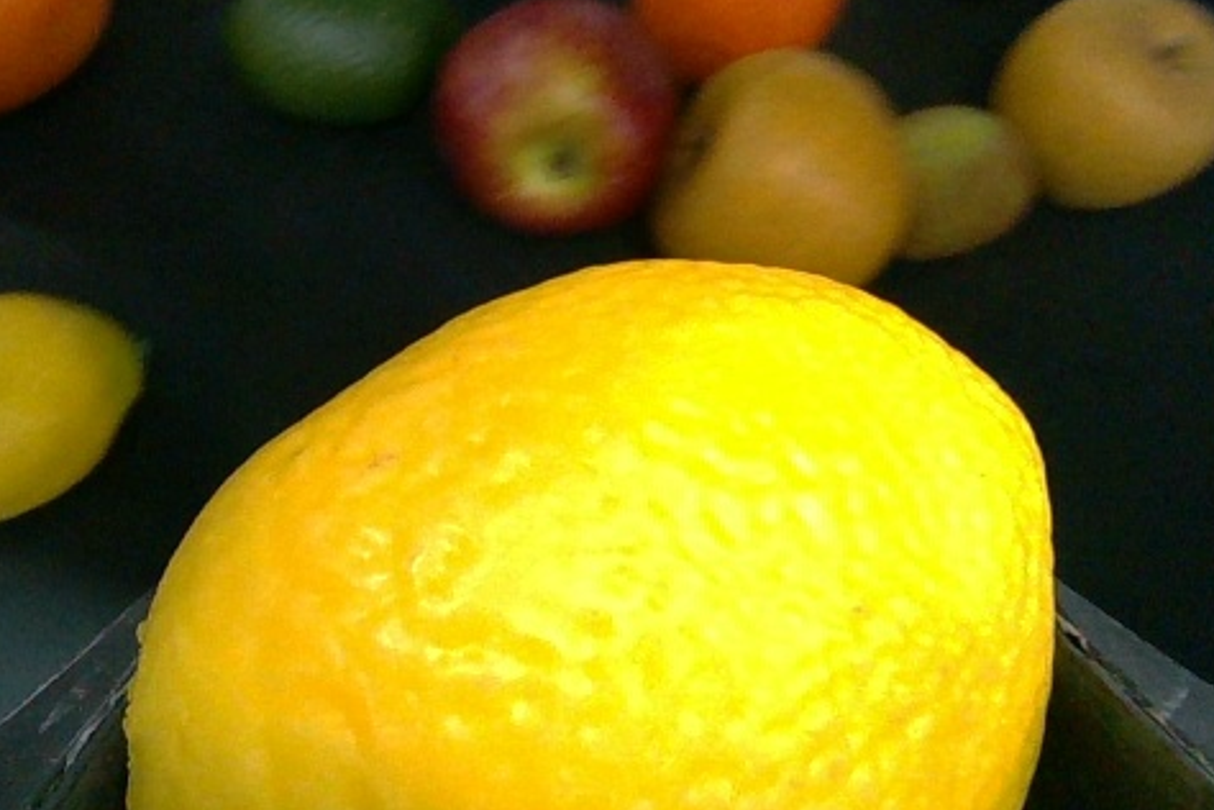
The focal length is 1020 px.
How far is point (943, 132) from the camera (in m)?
0.382
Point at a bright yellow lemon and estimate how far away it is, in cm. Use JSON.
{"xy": [613, 621], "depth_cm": 6.2}
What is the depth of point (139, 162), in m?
0.346
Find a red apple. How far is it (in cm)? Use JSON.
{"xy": [559, 114], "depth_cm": 31.9}
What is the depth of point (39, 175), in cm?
33.6
